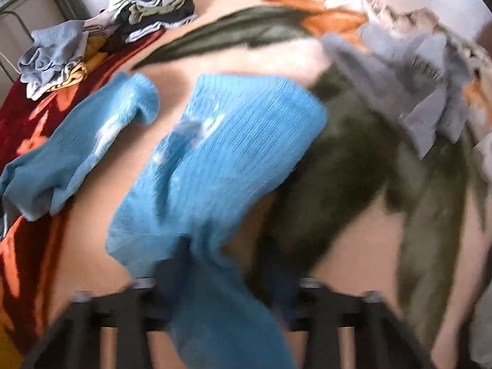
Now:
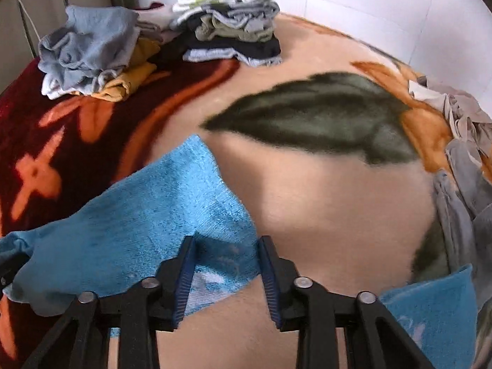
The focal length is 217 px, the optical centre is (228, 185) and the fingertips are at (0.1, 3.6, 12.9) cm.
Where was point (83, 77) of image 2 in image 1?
[54, 72]
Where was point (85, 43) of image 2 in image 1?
[50, 51]
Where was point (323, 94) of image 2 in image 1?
[224, 25]
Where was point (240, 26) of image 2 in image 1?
[157, 4]
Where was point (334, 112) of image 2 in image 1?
[231, 31]
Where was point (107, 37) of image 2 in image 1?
[64, 43]
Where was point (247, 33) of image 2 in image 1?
[163, 7]
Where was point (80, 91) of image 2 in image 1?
[55, 84]
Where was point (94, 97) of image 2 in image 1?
[65, 86]
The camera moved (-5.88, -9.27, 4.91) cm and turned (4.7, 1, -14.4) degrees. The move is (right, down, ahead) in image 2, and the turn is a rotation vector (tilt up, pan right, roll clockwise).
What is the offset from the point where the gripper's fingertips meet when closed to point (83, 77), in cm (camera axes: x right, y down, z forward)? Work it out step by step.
Match in image 1: (54, 72)
Lens distortion: too large to triangulate
Depth: about 16.3 cm
Right of the camera: about -14.7 cm
Down from the camera: about -11.0 cm
From the fingertips = (right, down, depth) - fingertips = (-14.7, -11.0, 16.3) - (0.1, 3.6, 12.9) = (-14.8, -14.6, 3.4) cm
Would the fingertips close on that exact spot? no
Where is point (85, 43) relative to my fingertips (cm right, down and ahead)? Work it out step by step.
Match in image 1: (50, 51)
Lens distortion: too large to triangulate
Depth: about 16.1 cm
Right of the camera: about -15.9 cm
Down from the camera: about -15.8 cm
From the fingertips = (right, down, depth) - fingertips = (-15.9, -15.8, 16.1) - (0.1, 3.6, 12.9) = (-16.0, -19.4, 3.2) cm
Would the fingertips close on that exact spot? no
